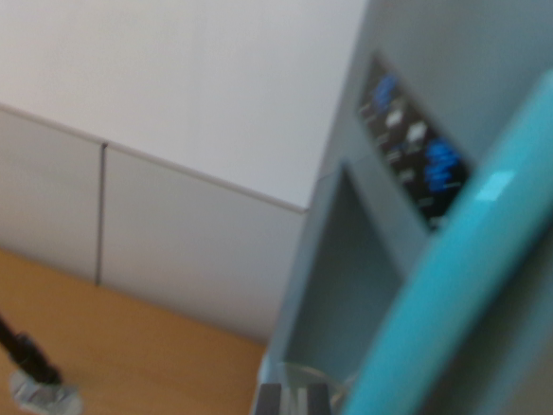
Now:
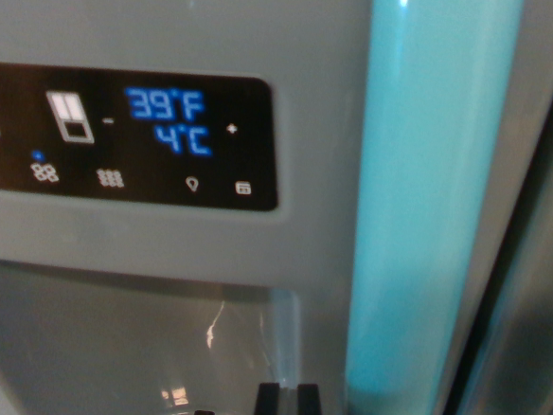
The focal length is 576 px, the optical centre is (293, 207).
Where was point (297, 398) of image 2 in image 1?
on the gripper
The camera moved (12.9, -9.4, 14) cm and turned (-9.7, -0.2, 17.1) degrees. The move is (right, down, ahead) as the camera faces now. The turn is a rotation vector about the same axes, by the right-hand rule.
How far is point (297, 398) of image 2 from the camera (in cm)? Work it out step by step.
Match in image 1: it moves with the camera, so can't triangulate
Depth ≈ 13.7 cm
